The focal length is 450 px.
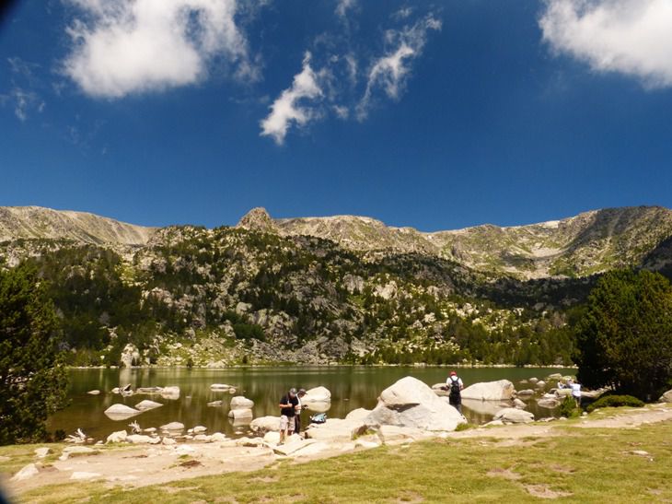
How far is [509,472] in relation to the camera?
19.9 meters

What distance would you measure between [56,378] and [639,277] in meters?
74.7

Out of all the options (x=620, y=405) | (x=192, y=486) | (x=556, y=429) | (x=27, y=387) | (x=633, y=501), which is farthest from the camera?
(x=620, y=405)

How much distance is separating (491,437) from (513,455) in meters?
7.32

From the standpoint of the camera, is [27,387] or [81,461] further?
[27,387]

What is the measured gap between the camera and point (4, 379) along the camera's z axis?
3641cm

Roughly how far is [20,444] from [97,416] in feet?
105

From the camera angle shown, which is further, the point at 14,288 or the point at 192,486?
the point at 14,288

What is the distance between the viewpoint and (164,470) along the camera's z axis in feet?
76.9

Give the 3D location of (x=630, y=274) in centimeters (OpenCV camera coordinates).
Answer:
(4600, 346, 7006)

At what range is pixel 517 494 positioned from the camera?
53.7ft

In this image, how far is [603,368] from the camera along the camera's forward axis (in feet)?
203

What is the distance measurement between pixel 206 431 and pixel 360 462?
34.1 m

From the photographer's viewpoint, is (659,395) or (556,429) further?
(659,395)

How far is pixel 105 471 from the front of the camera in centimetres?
2386

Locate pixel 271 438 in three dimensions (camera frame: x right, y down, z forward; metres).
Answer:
(-5.36, 15.37, 37.03)

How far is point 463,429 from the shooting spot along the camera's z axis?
1542 inches

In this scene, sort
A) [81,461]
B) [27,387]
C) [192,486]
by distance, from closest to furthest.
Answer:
[192,486], [81,461], [27,387]

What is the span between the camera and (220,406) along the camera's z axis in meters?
74.2

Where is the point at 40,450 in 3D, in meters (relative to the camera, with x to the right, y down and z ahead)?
(-18.54, 12.44, 28.16)

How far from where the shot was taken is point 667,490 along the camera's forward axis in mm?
16031

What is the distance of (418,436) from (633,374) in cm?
3810

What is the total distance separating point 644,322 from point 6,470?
213 feet
